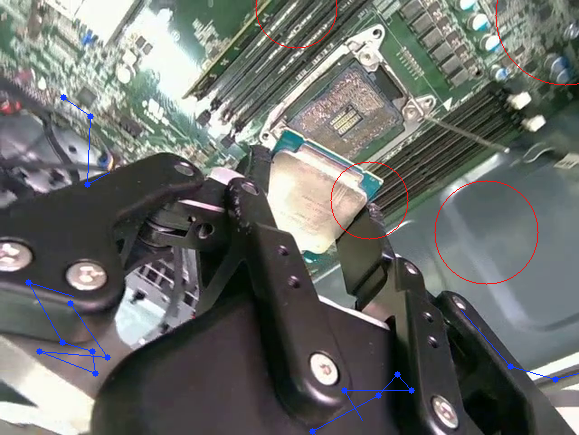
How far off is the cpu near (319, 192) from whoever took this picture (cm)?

14.3 cm.

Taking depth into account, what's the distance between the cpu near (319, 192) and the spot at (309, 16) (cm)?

12.2 cm.

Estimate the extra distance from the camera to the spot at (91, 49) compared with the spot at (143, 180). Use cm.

13.0 cm.

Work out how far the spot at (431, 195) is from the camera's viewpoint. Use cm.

27.0 cm.

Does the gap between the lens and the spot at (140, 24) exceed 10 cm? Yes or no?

Yes.

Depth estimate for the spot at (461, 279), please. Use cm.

21.0 cm.

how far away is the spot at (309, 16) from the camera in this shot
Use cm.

20.5 cm.

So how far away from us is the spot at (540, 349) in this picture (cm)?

15.5 cm.

